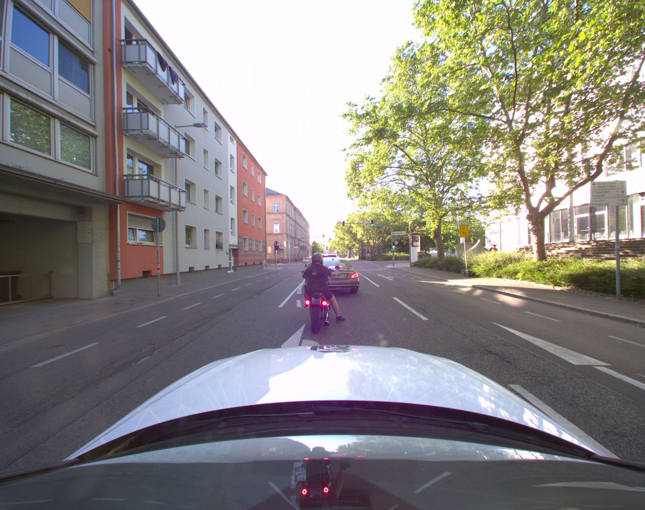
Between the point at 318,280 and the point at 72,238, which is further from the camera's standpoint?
the point at 72,238

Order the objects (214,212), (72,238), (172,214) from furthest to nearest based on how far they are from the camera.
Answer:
(214,212) → (172,214) → (72,238)

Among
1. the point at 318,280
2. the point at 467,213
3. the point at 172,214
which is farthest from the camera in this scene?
the point at 467,213

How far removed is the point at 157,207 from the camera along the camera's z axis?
1143cm

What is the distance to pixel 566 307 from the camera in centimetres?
689

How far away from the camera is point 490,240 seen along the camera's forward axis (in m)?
33.1

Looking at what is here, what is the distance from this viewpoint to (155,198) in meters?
10.3

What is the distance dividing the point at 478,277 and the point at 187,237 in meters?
17.8

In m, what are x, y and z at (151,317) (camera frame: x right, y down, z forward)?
(-4.75, 1.71, 6.55)

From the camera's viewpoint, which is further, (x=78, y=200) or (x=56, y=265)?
(x=56, y=265)

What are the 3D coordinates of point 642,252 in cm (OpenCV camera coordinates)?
(1616, -7, 1235)

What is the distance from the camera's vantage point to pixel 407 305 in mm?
7119

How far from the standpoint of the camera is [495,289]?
1005 cm

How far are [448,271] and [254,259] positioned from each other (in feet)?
63.1

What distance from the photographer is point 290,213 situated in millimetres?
54284

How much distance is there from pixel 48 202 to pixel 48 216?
0.45 meters

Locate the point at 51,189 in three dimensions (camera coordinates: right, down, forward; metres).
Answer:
(-8.22, -1.87, 7.20)

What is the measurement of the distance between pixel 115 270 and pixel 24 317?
10.9ft

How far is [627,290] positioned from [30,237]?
20.3 meters

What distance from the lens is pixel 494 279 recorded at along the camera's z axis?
495 inches

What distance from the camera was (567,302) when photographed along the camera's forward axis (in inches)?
283

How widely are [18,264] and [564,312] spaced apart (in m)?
18.2

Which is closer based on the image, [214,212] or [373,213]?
[214,212]
